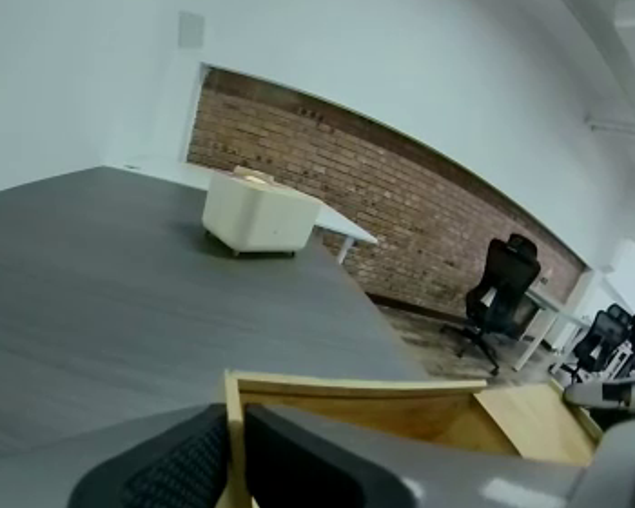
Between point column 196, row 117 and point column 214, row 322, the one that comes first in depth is point column 214, row 322.
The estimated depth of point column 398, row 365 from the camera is 13.5 in.
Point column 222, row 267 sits 15.7 in from the camera.
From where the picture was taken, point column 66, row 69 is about 16.6 in away.
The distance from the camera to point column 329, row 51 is 63.7 in.
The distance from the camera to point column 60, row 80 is 16.3 in.
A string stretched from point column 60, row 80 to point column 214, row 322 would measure 28.3 in.
